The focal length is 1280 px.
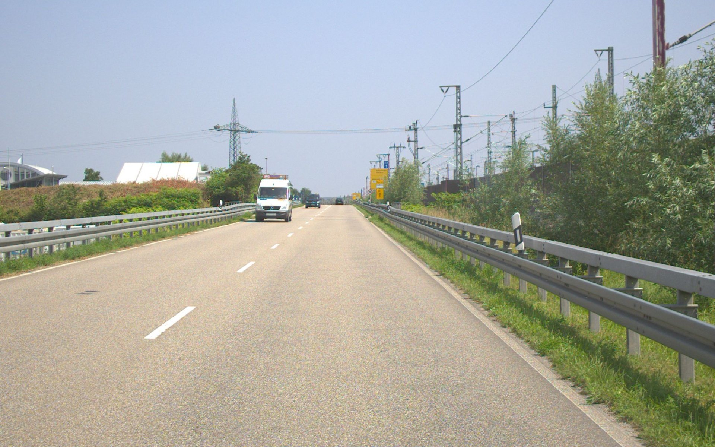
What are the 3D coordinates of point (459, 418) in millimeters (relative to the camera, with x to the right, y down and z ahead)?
(727, 1375, 8859)

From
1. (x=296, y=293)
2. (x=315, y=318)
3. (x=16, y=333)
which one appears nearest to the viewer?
(x=16, y=333)

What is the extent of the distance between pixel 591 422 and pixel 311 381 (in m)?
2.60

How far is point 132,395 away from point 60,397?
53 centimetres

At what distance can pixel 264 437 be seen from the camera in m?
7.99

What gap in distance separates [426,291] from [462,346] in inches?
286

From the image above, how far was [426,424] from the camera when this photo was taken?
851cm

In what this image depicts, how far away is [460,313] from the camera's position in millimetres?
16693

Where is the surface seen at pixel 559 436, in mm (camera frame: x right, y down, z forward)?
(1308, 1383, 8185)

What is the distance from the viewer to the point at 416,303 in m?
18.3

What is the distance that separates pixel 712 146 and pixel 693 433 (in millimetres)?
13306

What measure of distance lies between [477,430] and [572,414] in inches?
40.2

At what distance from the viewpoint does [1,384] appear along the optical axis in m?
10.0

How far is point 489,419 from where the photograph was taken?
8.70 metres

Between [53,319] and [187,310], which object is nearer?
[53,319]

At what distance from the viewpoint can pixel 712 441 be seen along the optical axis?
745 centimetres

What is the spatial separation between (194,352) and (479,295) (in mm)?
7862

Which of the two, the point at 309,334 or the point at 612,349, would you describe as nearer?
the point at 612,349

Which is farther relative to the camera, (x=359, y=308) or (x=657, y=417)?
(x=359, y=308)

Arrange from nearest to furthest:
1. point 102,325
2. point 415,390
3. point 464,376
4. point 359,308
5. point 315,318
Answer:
point 415,390 → point 464,376 → point 102,325 → point 315,318 → point 359,308

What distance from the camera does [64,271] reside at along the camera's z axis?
24183 mm

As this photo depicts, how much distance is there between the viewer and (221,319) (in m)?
15.6

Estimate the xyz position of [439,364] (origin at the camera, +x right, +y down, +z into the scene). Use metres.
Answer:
(0.77, 1.33, 11.67)
